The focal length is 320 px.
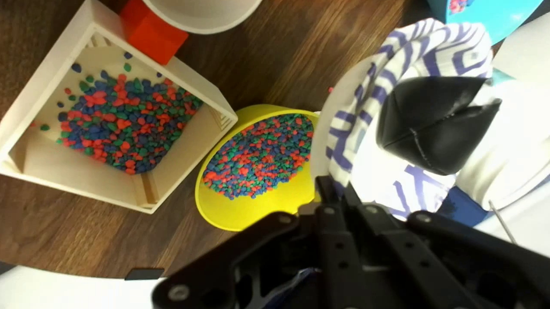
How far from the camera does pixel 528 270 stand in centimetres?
9.3

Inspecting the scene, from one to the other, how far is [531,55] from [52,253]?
2.602 ft

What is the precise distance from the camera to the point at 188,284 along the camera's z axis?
0.087m

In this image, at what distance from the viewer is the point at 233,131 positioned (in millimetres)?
294

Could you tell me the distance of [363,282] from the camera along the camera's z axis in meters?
0.080

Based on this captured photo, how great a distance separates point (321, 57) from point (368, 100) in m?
0.238

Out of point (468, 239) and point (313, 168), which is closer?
point (468, 239)

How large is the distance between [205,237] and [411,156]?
0.366 meters

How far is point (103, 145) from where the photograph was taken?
30.5 centimetres

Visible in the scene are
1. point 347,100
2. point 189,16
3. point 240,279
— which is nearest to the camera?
point 240,279

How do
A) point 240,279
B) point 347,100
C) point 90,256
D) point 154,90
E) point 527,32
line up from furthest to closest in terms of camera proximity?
point 527,32
point 90,256
point 154,90
point 347,100
point 240,279

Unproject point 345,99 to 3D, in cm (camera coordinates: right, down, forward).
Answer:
(3.5, -2.7, 15.5)

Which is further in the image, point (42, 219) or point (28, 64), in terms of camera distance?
point (42, 219)

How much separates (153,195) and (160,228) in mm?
129

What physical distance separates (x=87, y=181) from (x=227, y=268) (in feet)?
0.760

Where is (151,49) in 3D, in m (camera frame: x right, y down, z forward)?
(-0.085, -0.073, 0.220)

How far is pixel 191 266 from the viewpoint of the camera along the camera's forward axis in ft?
0.309

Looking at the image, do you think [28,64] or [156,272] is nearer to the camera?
[28,64]

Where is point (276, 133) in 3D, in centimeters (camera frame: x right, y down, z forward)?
(0.2, -2.5, 37.8)

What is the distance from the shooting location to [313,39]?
1.126 feet

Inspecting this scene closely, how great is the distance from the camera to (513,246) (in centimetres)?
10.3

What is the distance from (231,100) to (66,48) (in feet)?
0.546

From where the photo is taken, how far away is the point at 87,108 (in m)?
0.279
